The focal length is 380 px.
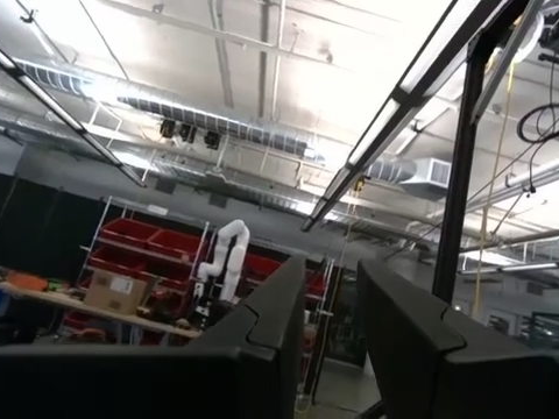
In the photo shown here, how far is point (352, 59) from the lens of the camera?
2414mm

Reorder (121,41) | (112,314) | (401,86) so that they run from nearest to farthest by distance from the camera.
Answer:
(401,86) < (112,314) < (121,41)

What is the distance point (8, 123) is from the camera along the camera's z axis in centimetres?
428.0

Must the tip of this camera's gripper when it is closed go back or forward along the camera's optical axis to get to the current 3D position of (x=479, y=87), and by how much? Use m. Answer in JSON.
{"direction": "forward", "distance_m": 0.711}

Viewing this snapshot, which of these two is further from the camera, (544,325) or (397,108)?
(544,325)

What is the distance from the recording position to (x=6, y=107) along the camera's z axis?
4.313 metres

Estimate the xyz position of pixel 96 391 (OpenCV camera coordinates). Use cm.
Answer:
(-1.7, 1.7, 3.6)

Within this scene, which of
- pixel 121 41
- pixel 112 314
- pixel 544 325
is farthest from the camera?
pixel 544 325

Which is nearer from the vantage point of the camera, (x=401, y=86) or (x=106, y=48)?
(x=401, y=86)

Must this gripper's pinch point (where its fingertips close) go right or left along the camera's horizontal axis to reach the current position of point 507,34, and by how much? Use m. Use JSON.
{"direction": "right", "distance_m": 0.499}

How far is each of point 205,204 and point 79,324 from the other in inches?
71.61

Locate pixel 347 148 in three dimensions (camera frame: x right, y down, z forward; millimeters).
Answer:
(590, -526, 3223)

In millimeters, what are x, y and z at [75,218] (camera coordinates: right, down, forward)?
(-2046, 88, 3900)

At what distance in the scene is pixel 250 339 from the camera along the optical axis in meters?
0.061

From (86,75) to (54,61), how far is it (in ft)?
1.053

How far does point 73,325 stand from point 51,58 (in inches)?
91.39

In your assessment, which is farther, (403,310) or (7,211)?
(7,211)

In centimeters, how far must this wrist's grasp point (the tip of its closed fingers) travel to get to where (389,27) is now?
232.6

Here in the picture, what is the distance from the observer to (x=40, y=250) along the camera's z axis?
375.1 centimetres

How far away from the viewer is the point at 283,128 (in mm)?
3289

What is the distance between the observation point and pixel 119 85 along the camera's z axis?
10.995 ft

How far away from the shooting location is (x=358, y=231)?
4360 mm

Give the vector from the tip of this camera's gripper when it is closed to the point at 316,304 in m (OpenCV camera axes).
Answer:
(0.347, 0.910, 3.566)

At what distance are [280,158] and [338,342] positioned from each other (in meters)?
2.082

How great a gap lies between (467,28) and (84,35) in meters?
2.997

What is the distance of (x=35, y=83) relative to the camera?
3468 millimetres

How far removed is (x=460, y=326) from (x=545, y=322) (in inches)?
181.60
